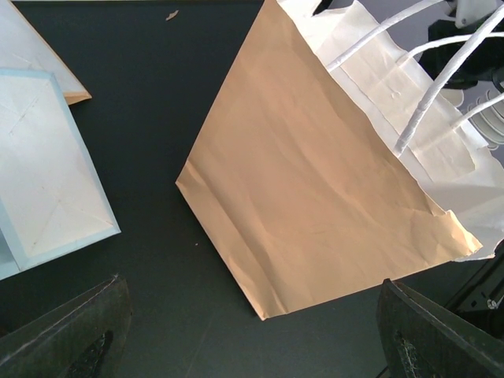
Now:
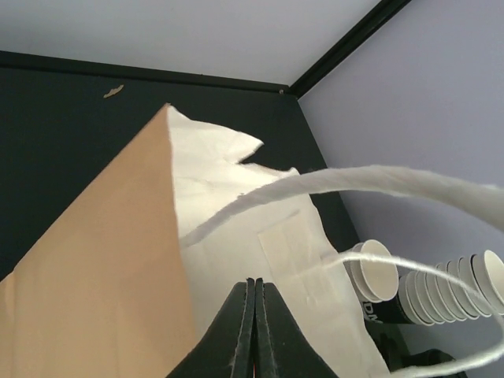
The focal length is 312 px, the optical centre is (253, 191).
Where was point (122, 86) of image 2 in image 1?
[177, 10]
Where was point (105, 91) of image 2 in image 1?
[164, 16]
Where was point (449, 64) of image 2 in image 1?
out of view
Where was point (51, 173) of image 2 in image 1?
[144, 72]
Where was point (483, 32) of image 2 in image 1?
out of view
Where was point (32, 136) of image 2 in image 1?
[126, 50]
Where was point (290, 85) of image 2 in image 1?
out of view
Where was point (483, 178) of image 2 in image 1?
out of view
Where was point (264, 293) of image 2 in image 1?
on the gripper
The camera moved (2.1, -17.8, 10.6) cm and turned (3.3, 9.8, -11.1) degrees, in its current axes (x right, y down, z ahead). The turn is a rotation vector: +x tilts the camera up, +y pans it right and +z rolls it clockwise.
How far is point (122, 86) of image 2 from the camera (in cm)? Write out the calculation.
Same point in image 1: (177, 10)
Lens distortion: small
With the camera's turn undone = (177, 10) rotated by (-3.3, -9.8, 11.1) degrees = (158, 9)
Disparity in y = 9 − 86 = -77 px
Pixels from centre = 9 − 191 = -182 px
Depth = (focal length × move down − pixels from centre × move ahead) ÷ disparity = (312 × (-17.8) − (-182) × 10.6) ÷ (-77) = (-5553.6 − (-1929.2)) ÷ (-77) = -3624.4 ÷ (-77) = 47.1 cm
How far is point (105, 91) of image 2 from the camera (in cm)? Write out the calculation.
Same point in image 1: (164, 16)
Lens distortion: small
With the camera's turn undone = (164, 16) rotated by (-3.3, -9.8, 11.1) degrees = (143, 11)
Disparity in y = 11 − 91 = -80 px
Pixels from centre = 11 − 191 = -180 px
Depth = (focal length × move down − pixels from centre × move ahead) ÷ disparity = (312 × (-17.8) − (-180) × 10.6) ÷ (-80) = (-5553.6 − (-1908)) ÷ (-80) = -3645.6 ÷ (-80) = 45.6 cm
